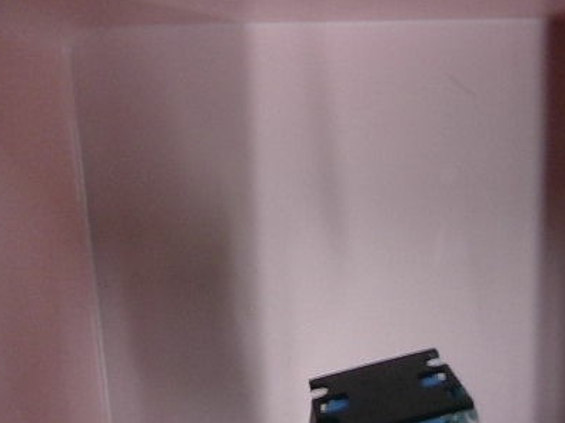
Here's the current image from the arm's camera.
### Please tell me the depth of the spot at (x=431, y=65) as seen from the camera.
A) 0.461 m
B) 0.235 m
B) 0.235 m

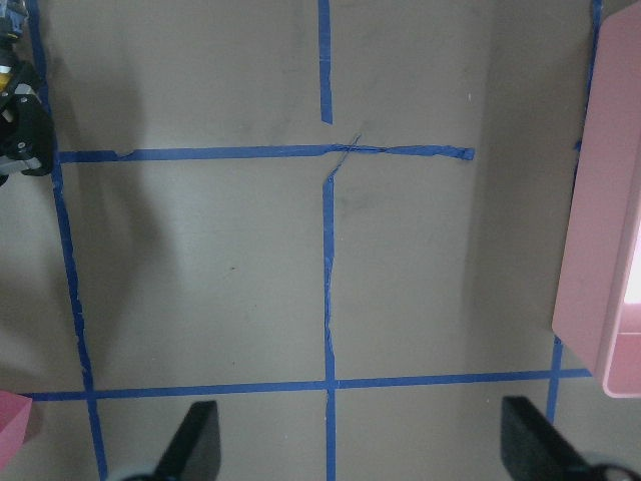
### Please tell me the depth of the spot at (x=268, y=255) as seen from the camera.
A) 0.827 m
B) 0.444 m
B) 0.444 m

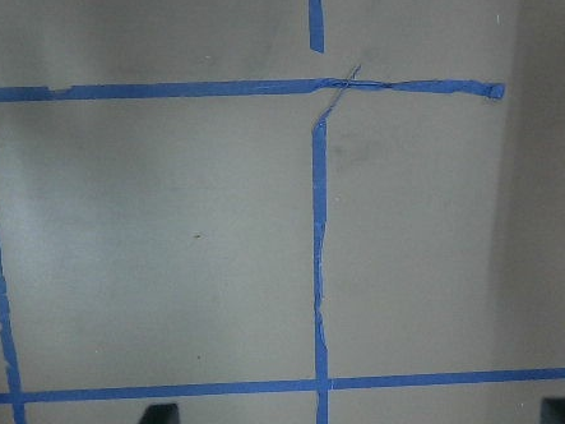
### Please tell me the depth of the spot at (x=202, y=46) as seen from the camera.
A) 0.414 m
B) 0.193 m
C) 0.042 m
D) 0.090 m
A) 0.414 m

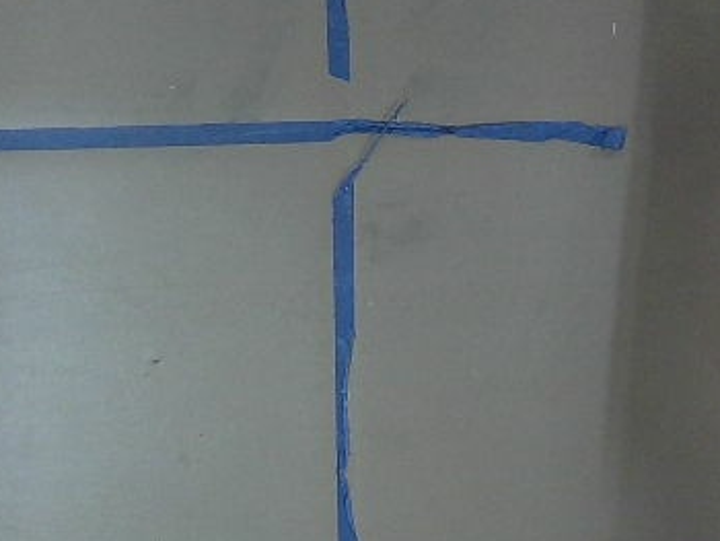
### Please tell me the depth of the spot at (x=227, y=91) as seen from the camera.
A) 0.440 m
B) 0.208 m
C) 0.098 m
D) 0.931 m
A) 0.440 m

